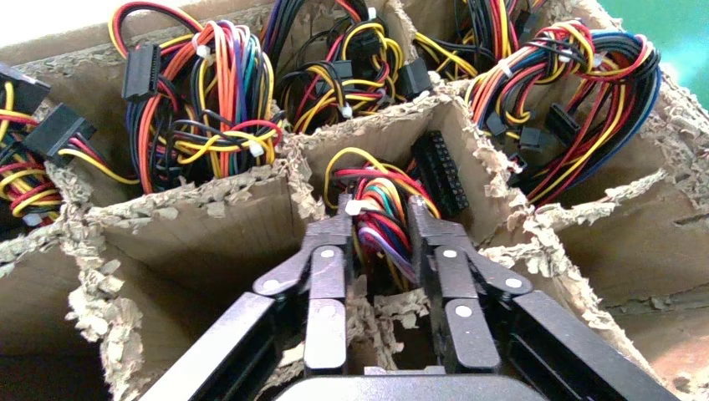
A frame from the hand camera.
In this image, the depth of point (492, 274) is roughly 4.0 inches.
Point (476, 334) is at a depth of 3.2 inches.
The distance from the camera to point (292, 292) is 3.9 inches.
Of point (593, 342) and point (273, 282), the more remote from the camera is point (273, 282).
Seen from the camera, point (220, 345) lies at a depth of 3.1 inches.
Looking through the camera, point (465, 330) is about 3.2 inches away.
